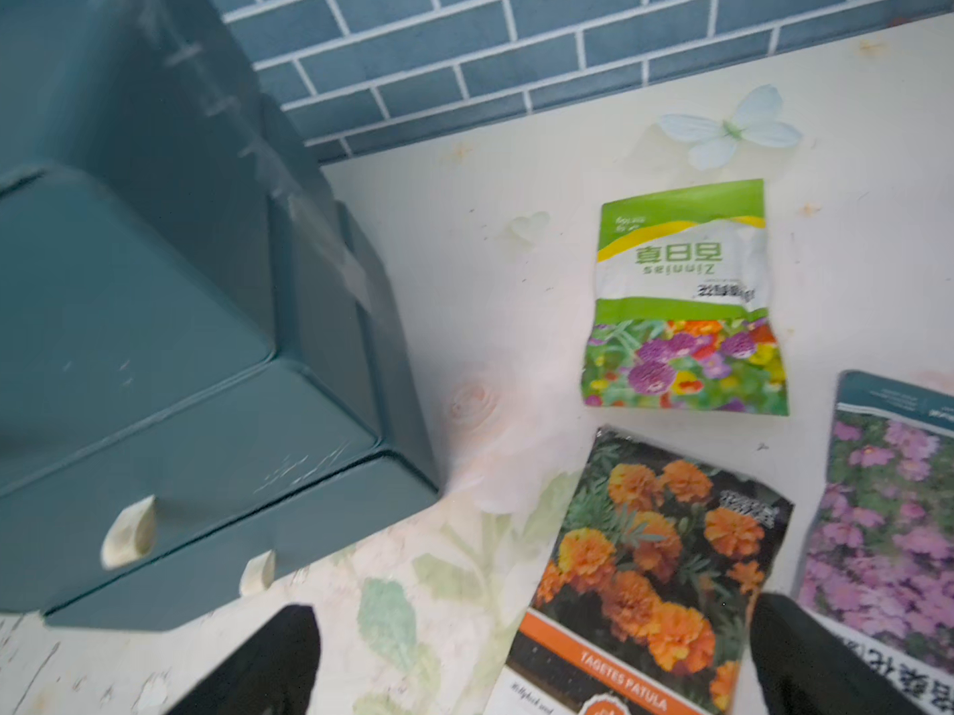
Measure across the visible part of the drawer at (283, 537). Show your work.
Actual size ~ 19.3 cm
Endpoints: (94, 627), (416, 474)
Size in pixels = sqrt((416 - 94)**2 + (627 - 474)**2) = 357 px
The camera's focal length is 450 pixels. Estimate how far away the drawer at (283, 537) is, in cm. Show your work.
Distance from the camera = focal length * actual size / size in pixels = 450 * 19.3 / 357 = 24.3 cm
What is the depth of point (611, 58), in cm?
46.1
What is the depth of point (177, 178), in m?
0.135
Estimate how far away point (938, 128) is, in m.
0.344
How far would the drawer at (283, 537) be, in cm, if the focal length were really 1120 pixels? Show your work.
Distance from the camera = focal length * actual size / size in pixels = 1120 * 19.3 / 357 = 60.5 cm
